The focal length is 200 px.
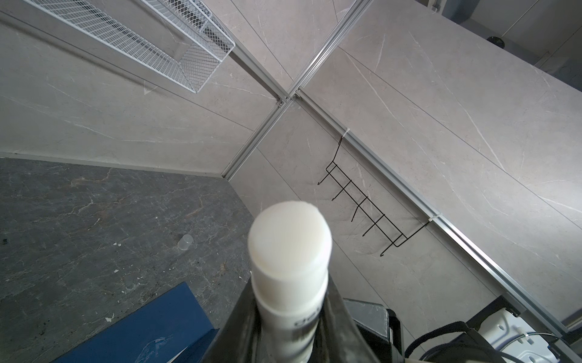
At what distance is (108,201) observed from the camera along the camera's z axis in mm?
443

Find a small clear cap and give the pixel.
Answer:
[185, 242]

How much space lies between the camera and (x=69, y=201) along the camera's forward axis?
1.273 ft

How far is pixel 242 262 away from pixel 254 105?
516 millimetres

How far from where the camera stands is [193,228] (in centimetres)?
55.9

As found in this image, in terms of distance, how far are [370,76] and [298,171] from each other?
423 mm

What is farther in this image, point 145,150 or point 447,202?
point 447,202

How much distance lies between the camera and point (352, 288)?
707 millimetres

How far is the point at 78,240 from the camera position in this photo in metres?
0.355

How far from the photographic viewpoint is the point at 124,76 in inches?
17.17

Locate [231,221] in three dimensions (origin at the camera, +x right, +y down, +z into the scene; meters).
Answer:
(-0.204, 0.161, 0.699)

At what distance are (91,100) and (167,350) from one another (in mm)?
473

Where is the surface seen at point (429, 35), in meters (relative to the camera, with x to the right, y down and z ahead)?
(0.465, -0.428, 0.681)

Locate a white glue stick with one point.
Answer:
(289,251)

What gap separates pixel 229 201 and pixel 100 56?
0.522m

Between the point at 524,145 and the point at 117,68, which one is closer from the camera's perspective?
the point at 117,68

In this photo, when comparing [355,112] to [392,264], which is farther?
[355,112]

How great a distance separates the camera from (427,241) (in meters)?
0.630

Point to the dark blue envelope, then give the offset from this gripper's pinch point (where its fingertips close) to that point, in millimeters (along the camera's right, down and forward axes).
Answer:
[151,327], offset (-233, 193, 245)

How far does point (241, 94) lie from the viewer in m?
0.689
